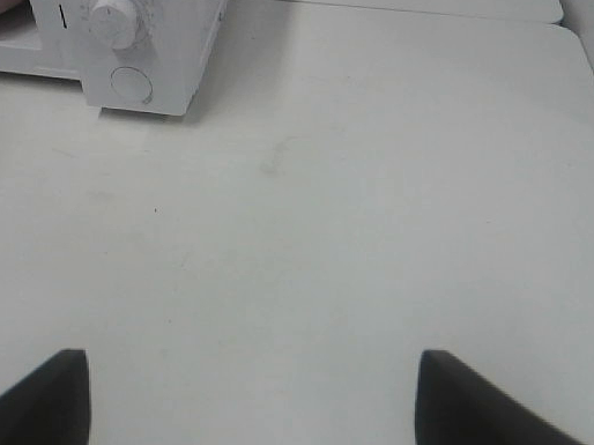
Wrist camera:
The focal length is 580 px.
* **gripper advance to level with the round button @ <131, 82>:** 41.3 centimetres
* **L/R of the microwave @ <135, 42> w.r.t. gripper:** left
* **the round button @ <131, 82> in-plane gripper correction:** left: 9.9 centimetres, then up: 2.0 centimetres
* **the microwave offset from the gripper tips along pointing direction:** 39.0 centimetres
